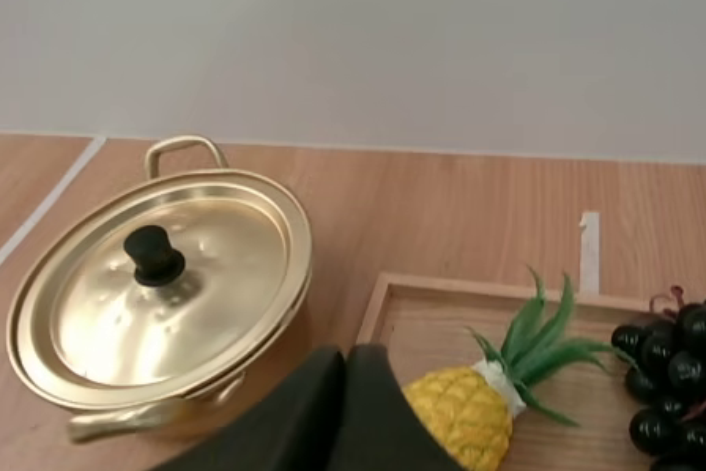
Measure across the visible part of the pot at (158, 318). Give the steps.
Physical size ≈ 16.3 cm
Edges: (70, 410), (289, 190)
Size in the image = √((289 − 70)² + (410 − 190)²) = 310 px
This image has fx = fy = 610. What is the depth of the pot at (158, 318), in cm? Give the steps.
Distance = focal length × physical size / size in the image = 610 × 16.3 / 310 = 32.1 cm
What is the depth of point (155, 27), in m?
0.475
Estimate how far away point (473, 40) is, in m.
0.426
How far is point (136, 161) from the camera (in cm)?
54.8
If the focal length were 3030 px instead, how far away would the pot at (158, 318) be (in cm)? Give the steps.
Distance = focal length × physical size / size in the image = 3030 × 16.3 / 310 = 159.3 cm
